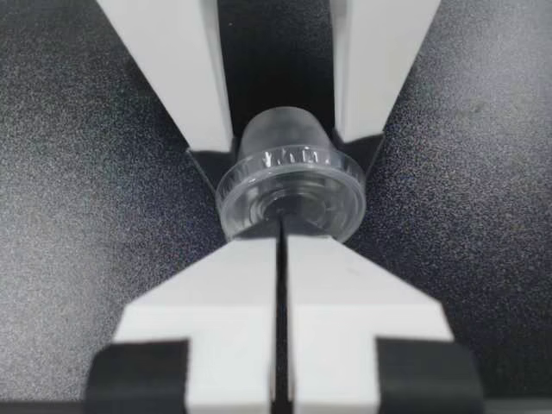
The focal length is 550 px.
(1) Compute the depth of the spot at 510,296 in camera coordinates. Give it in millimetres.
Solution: about 175mm
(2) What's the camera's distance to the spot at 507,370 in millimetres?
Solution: about 169mm
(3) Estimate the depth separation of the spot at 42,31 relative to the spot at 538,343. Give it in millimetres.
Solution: about 34mm
